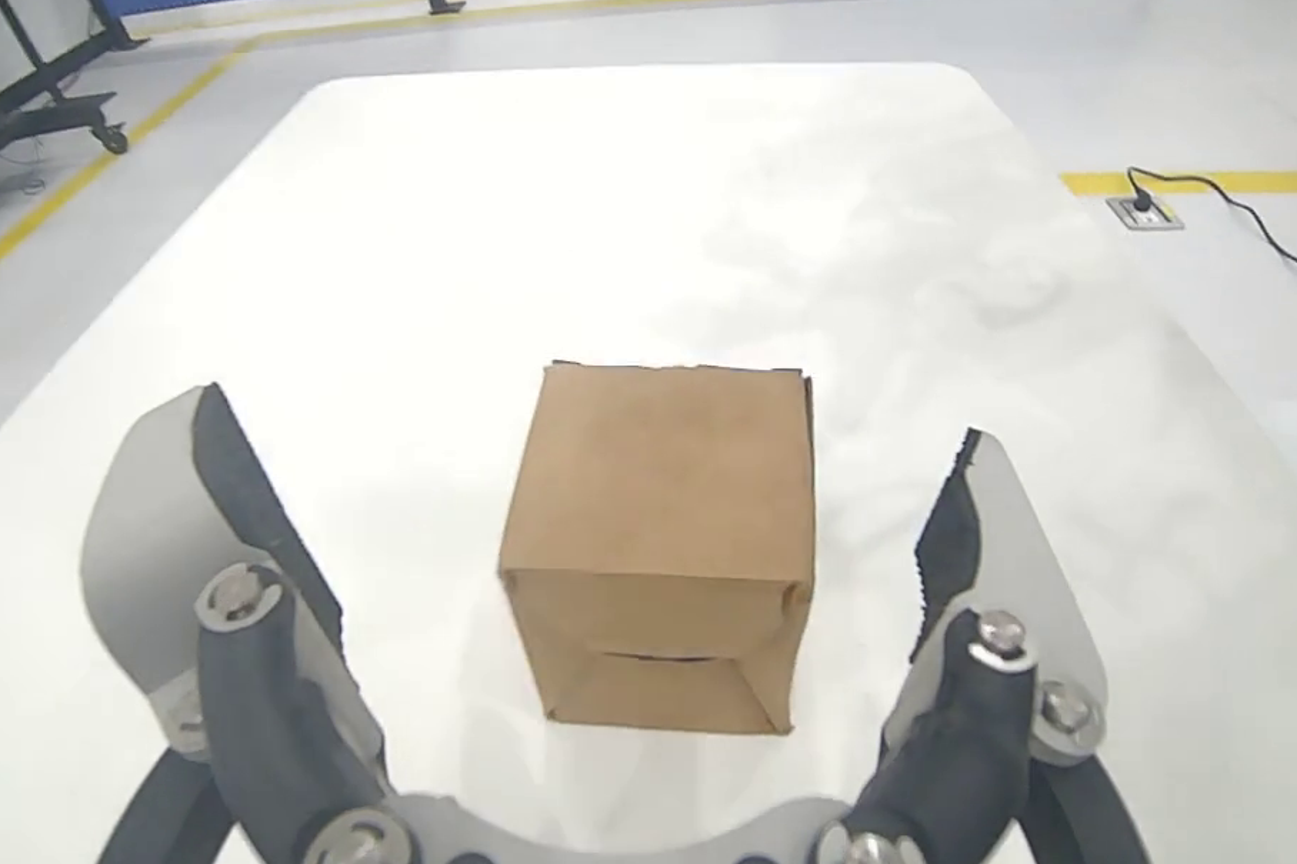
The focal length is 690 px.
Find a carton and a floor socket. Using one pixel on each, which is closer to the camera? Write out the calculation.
Carton: pixel (664, 513), depth ~ 16.9 cm
Floor socket: pixel (1152, 214), depth ~ 143.9 cm
Compare the depths: 16.9 < 143.9
Answer: carton
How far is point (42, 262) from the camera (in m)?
1.702
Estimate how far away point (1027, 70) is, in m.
2.008
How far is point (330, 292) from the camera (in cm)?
39.7
